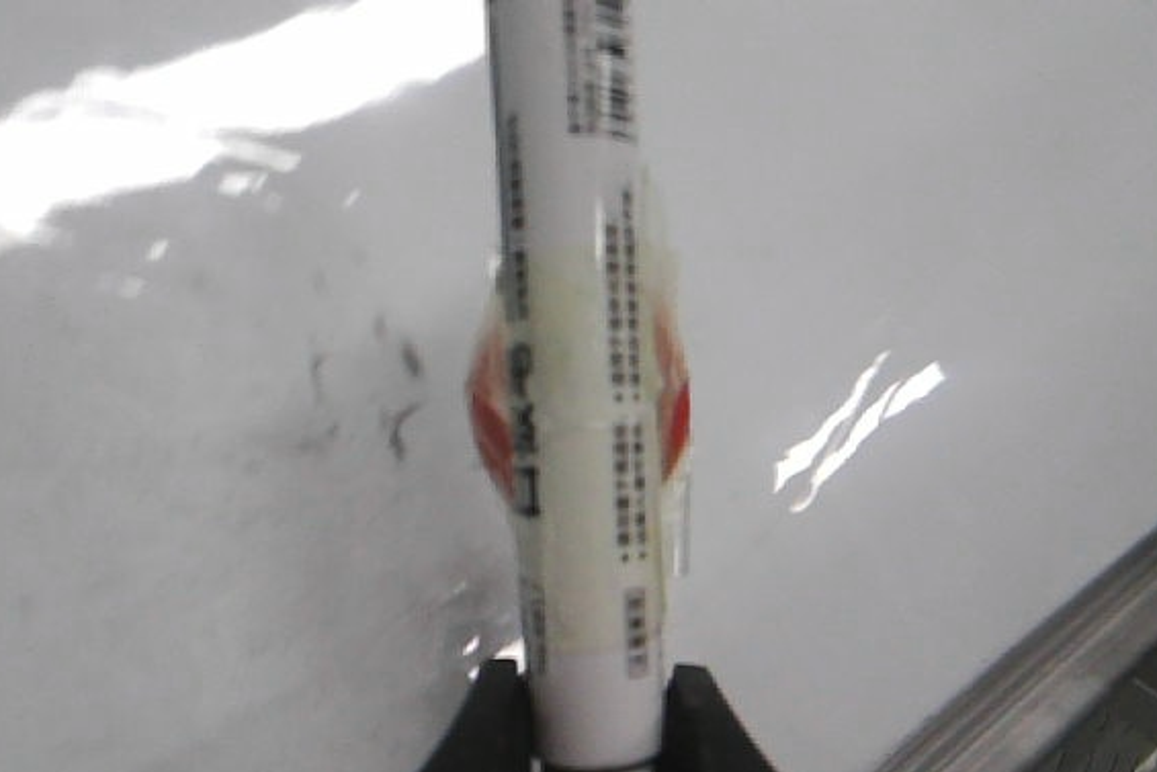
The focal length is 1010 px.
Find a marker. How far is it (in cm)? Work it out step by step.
Position in the image: (584, 383)
Edge pixels: (509, 490), (660, 485)
Apparent size = sqrt((660 - 509)**2 + (490 - 485)**2) = 151 px
Real size ~ 1.7 cm
Distance = focal length * real size / apparent size = 1010 * 1.7 / 151 = 11.4 cm
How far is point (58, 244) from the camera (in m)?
0.15
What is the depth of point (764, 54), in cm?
21.1
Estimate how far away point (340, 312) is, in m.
0.17
